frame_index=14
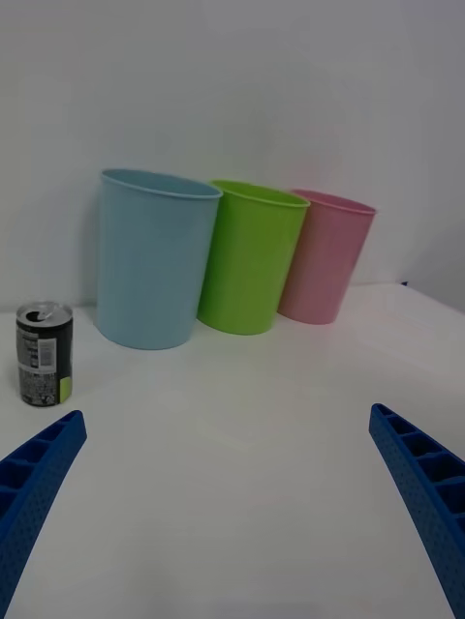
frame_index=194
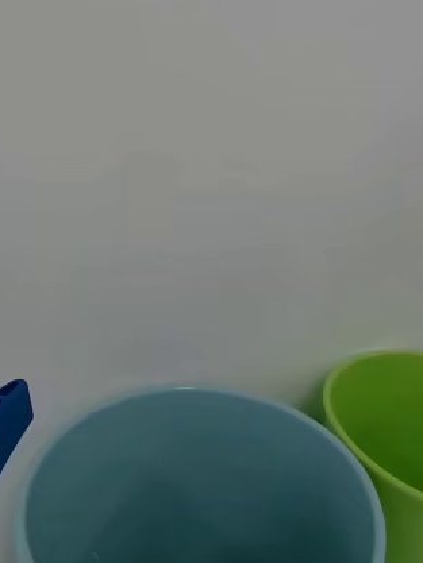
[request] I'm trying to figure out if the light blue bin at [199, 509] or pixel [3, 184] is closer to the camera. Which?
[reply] Pixel [3, 184].
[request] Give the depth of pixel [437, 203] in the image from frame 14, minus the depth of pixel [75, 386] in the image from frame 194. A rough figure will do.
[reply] 0.69 m.
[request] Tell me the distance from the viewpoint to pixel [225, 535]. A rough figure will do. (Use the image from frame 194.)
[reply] 0.34 m.
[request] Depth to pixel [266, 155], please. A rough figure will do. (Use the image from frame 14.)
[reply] 0.68 m.
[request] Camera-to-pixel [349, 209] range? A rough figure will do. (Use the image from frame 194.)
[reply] 0.33 m.
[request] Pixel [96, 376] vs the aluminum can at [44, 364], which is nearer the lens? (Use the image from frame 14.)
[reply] The aluminum can at [44, 364].
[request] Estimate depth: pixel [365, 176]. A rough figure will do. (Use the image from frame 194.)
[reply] 0.33 m.
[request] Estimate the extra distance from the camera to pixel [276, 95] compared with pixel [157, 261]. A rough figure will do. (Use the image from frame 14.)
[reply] 0.14 m.
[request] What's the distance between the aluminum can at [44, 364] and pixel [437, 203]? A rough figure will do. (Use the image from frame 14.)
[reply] 1.02 m.
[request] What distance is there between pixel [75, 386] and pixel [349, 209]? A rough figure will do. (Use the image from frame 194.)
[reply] 0.20 m.
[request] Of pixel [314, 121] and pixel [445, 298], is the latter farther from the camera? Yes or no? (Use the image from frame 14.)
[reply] Yes.
